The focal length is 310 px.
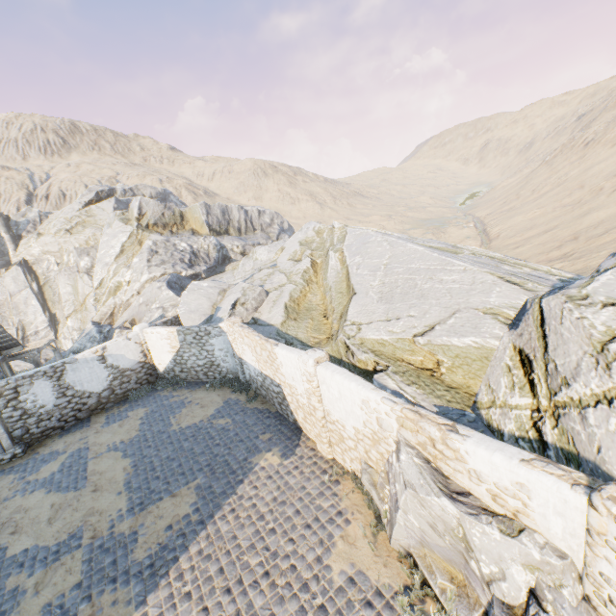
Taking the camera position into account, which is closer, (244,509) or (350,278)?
(244,509)

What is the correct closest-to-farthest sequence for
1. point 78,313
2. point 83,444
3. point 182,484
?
point 182,484
point 83,444
point 78,313

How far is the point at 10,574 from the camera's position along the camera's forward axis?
7551 mm

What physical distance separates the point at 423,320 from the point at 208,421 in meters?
9.04

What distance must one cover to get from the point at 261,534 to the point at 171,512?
283cm

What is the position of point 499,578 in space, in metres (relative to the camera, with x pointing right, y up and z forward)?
(2.79, -3.96, 4.50)

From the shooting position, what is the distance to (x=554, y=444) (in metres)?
5.27

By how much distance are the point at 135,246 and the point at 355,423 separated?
108ft

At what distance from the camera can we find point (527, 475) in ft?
13.8

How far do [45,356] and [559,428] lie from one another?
31.6 m

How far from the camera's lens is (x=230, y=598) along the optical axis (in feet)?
20.1

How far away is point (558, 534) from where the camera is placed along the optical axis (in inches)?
161

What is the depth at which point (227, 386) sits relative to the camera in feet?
48.2

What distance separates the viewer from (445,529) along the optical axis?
5219mm

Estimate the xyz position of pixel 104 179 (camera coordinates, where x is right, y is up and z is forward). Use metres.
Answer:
(-46.68, 29.46, 70.62)

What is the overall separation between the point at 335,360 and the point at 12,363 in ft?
89.1

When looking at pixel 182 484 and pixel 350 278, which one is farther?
pixel 350 278

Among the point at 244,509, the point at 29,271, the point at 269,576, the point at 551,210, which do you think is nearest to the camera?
the point at 269,576

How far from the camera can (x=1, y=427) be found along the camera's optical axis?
12133 millimetres

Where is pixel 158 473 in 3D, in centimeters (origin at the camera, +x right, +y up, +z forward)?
(-484, -534, 996)

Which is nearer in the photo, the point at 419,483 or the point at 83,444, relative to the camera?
the point at 419,483

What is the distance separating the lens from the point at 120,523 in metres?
8.37

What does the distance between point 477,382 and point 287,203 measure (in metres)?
70.7
